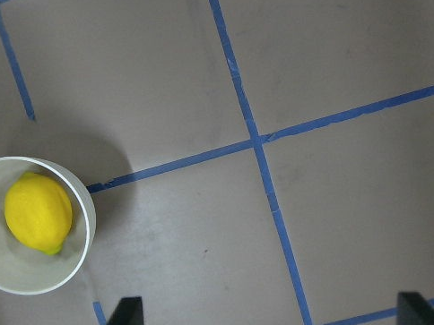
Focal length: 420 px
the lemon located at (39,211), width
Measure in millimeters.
78 millimeters

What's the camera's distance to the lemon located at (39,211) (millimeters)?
440 millimeters

